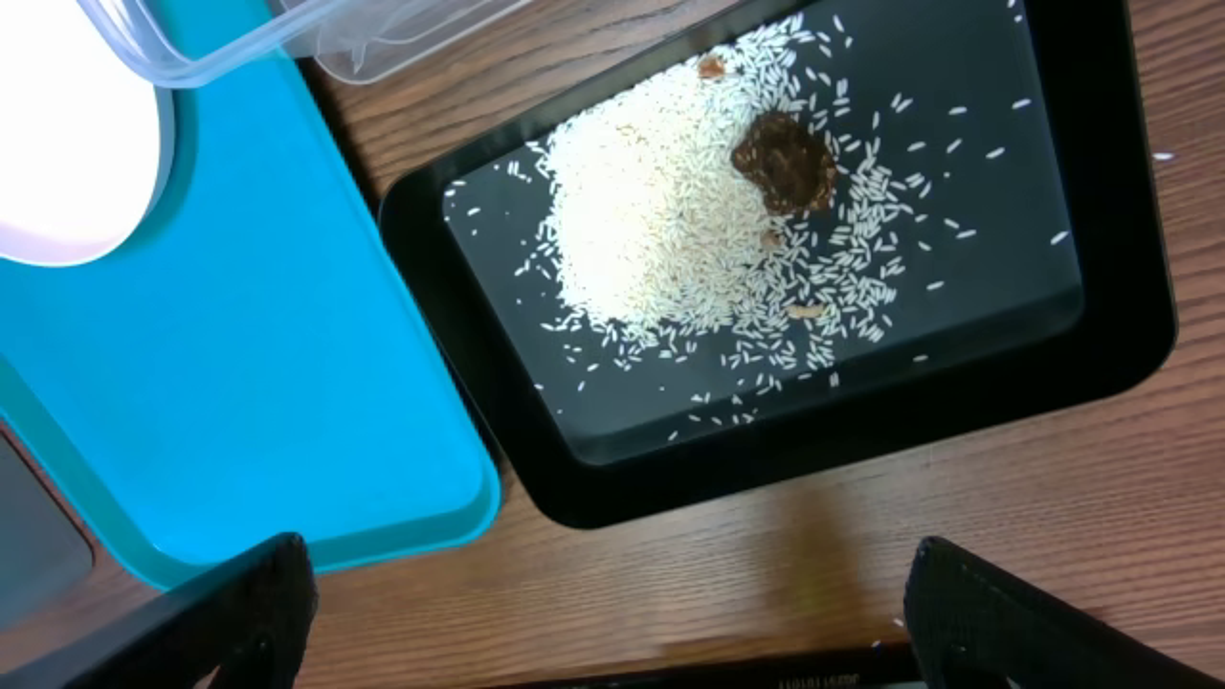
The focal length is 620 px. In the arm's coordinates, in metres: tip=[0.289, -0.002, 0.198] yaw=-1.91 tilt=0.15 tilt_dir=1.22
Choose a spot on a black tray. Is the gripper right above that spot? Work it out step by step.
Black tray: pixel (1040, 345)
Going straight down, the gripper lands at: (680, 235)
Offset right in the image ≈ 0.159 m
Offset up in the image ≈ -0.041 m
Image right, in the arm's axes = (cos(yaw), sin(yaw)) = (cos(-1.91), sin(-1.91)) = (-0.333, -0.943)
Image up, in the arm's axes = (-sin(yaw), cos(yaw)) = (0.943, -0.333)
Move = offset right · image right + offset up · image up = 0.159 · (-0.333, -0.943) + (-0.041) · (0.943, -0.333) = (-0.092, -0.136) m
New position = tip + move = (0.289, -0.002) + (-0.092, -0.136) = (0.197, -0.138) m
Length of the move = √((-0.092)² + (-0.136)²) = 0.164 m
Lined up (within 0.02 m)? 0.164 ≥ 0.02, so no
